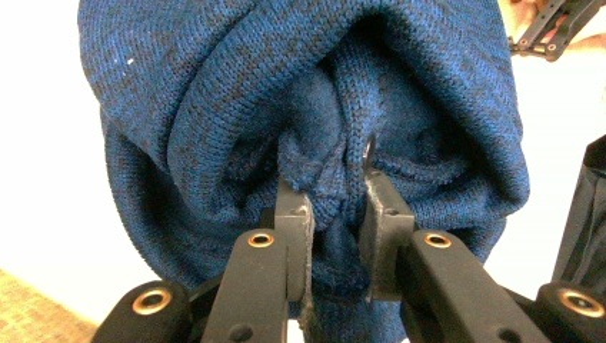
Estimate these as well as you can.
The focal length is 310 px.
Compute the norm of the vector from the spot at 229,205 to the spot at 30,239. Answer in centimeters. Just the number.

23.6

Compute the norm of the vector from the spot at 252,43 to the spot at 45,269. Answer in centimeters. Just the number.

26.5

Compute the norm of the vector from the spot at 32,242 to the spot at 580,26. Answer in centimeters. Just the number.

48.9

Along the viewing direction, how far away is the spot at 30,237 in centimeters? Just the number.

23.6

